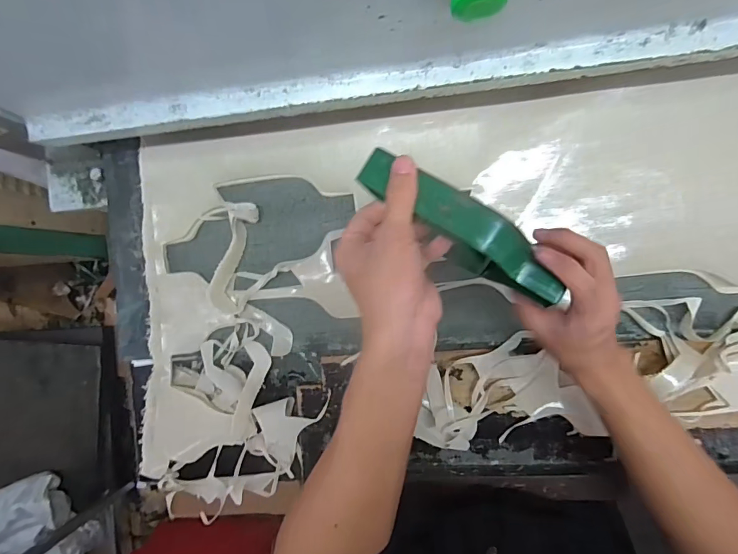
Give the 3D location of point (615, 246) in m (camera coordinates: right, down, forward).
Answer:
(0.286, -0.035, 0.487)

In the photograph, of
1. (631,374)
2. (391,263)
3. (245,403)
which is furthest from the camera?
(245,403)

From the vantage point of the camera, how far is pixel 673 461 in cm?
36.4

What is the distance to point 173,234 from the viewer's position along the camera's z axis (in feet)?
1.819

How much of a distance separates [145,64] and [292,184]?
26.7 centimetres

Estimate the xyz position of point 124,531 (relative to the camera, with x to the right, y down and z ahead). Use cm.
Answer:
(-101.4, 105.6, 174.7)

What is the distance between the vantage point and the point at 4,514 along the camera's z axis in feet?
4.983

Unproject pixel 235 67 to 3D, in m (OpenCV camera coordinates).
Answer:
(-0.179, -0.282, 0.565)

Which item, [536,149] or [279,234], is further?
[279,234]

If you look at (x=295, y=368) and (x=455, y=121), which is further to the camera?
(x=295, y=368)

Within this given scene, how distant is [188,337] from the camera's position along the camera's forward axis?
1.811ft

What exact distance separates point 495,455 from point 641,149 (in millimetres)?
400

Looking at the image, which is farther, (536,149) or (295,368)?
(295,368)

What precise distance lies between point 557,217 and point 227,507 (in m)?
0.560

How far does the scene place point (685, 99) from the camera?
1.554ft

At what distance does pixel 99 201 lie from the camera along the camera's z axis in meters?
0.629

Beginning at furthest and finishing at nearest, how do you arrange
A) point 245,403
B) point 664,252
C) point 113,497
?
point 113,497, point 245,403, point 664,252

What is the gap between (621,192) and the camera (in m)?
0.483

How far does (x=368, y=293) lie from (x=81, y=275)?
1.883 metres

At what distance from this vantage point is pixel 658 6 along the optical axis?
1.351ft

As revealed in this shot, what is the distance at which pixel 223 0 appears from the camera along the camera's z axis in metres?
0.517

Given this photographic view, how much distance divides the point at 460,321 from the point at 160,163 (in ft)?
1.417

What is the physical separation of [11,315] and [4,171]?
3.564 feet
